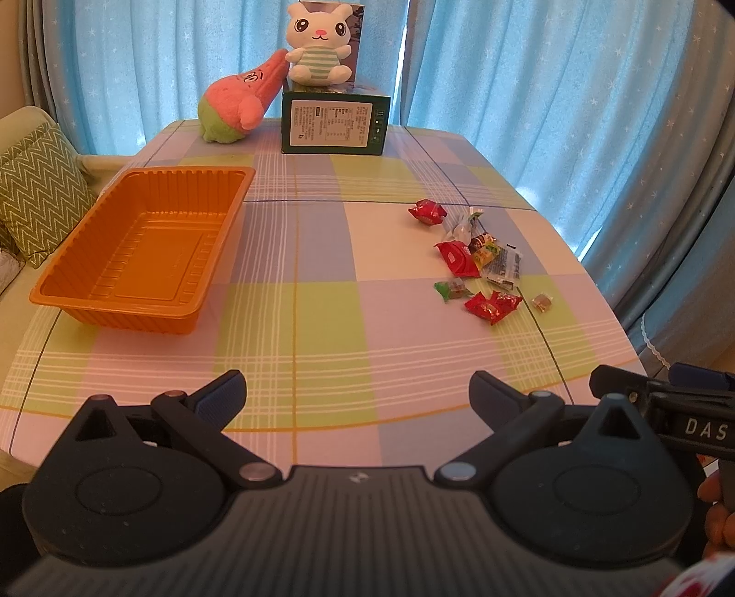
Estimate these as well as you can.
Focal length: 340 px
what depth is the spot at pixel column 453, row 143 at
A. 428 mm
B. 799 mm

B

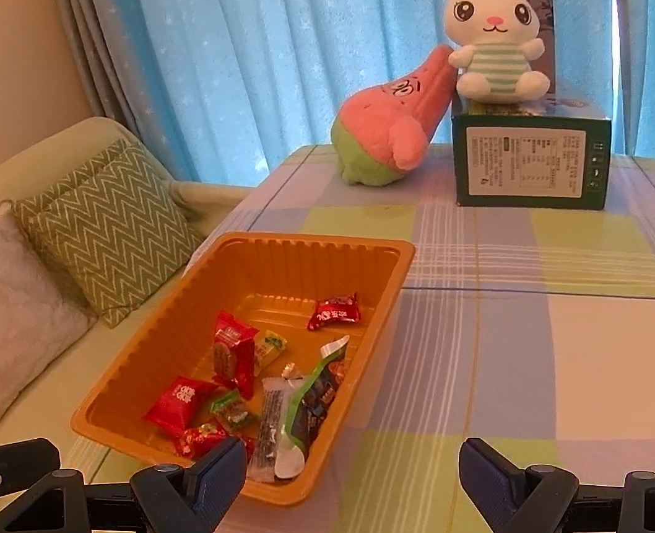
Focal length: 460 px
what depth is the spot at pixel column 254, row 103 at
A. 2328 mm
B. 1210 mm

B

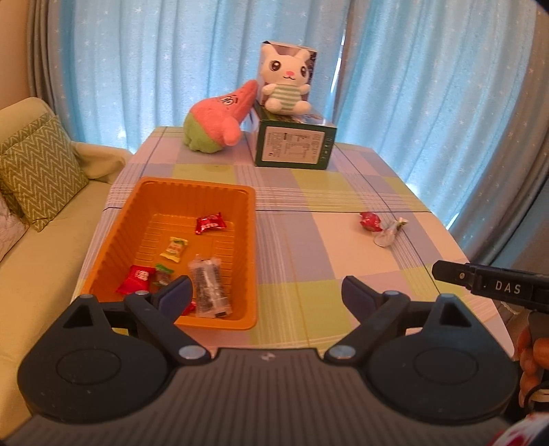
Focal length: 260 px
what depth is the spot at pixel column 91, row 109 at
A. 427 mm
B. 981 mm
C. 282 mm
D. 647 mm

B

